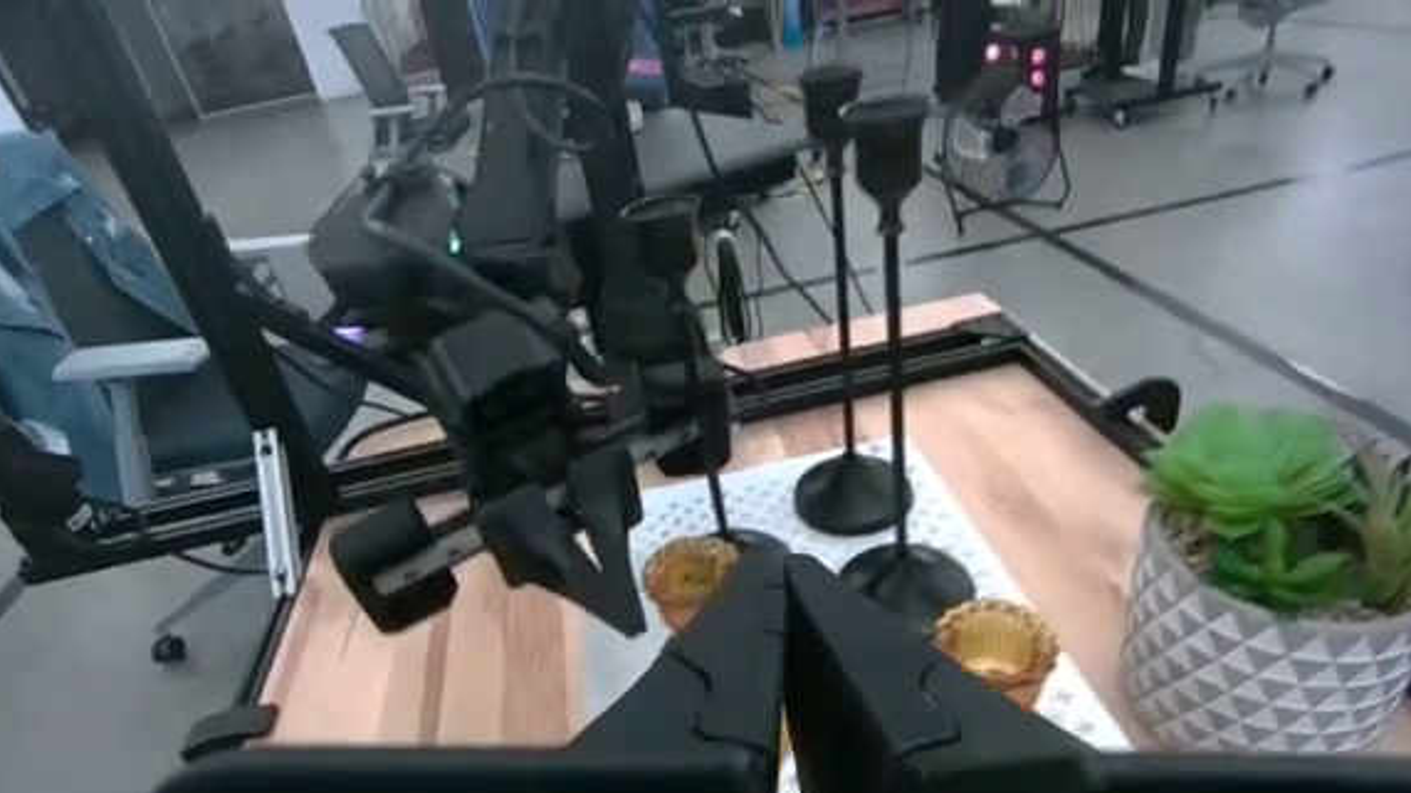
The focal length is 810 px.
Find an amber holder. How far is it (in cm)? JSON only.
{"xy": [992, 633], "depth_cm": 26.6}
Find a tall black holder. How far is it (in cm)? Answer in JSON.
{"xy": [898, 571], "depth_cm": 38.5}
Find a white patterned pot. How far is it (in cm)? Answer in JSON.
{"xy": [1251, 680], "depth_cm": 39.4}
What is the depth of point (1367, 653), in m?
0.369
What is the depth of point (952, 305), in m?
0.977
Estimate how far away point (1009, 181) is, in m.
3.925
